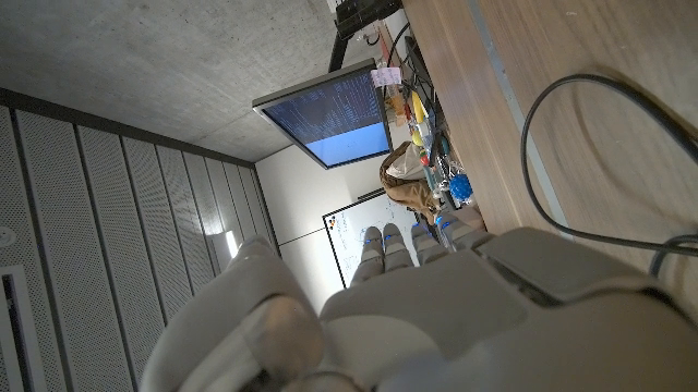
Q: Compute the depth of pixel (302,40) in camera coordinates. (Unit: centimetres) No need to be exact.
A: I'd say 135 centimetres.
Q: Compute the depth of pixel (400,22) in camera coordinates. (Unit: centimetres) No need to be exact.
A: I'd say 73 centimetres.
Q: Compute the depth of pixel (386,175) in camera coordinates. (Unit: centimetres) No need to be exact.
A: I'd say 144 centimetres.
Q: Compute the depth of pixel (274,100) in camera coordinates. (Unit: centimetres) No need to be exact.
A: I'd say 69 centimetres.
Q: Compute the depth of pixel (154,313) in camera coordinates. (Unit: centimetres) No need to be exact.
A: I'd say 125 centimetres.
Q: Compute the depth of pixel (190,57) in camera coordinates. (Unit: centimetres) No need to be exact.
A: I'd say 118 centimetres.
